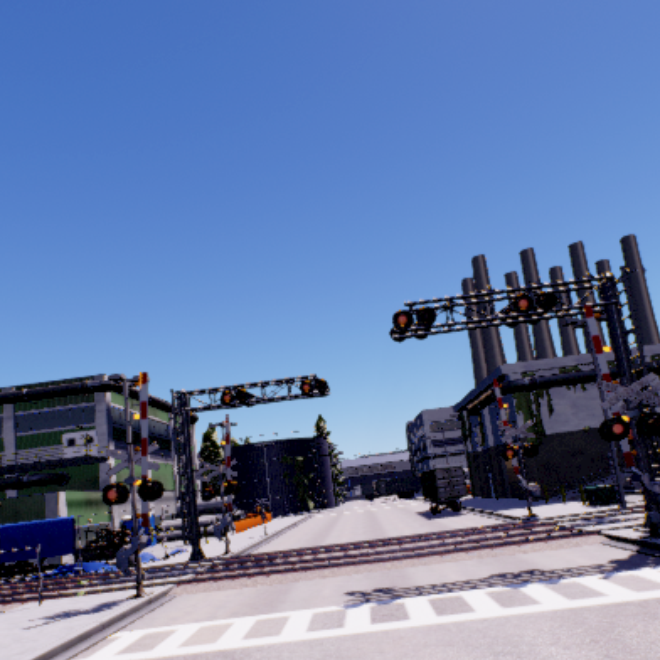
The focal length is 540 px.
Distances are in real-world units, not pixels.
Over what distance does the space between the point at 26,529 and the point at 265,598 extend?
61.8ft

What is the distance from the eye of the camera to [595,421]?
40.9 metres

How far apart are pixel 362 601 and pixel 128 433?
1887cm

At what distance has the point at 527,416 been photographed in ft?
133

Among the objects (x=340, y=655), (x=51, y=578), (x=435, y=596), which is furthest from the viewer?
(x=51, y=578)

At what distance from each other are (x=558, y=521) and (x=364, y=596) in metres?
12.9

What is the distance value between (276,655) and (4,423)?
45.3 metres

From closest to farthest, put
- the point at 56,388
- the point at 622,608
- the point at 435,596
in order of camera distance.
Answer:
the point at 622,608
the point at 435,596
the point at 56,388

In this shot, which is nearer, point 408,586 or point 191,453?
point 408,586

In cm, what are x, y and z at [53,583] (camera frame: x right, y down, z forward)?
(-1242, 1145, 2284)

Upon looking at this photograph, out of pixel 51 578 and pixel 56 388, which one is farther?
pixel 56 388

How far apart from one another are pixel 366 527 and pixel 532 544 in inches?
822

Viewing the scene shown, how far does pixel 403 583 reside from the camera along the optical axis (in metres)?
14.7

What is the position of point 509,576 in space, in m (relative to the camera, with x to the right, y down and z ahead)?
(4.90, 6.78, 13.73)

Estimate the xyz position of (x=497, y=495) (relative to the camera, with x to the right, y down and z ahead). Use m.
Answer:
(15.77, 15.82, 48.50)

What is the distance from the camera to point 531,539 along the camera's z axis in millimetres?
18264

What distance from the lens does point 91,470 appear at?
1743 inches

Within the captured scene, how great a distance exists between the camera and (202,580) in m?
18.6

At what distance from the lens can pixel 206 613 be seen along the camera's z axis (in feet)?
45.5

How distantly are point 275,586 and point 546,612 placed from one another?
32.0ft

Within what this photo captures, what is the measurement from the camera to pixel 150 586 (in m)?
18.6

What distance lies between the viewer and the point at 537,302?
1858 centimetres

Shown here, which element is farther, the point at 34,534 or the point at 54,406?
the point at 54,406
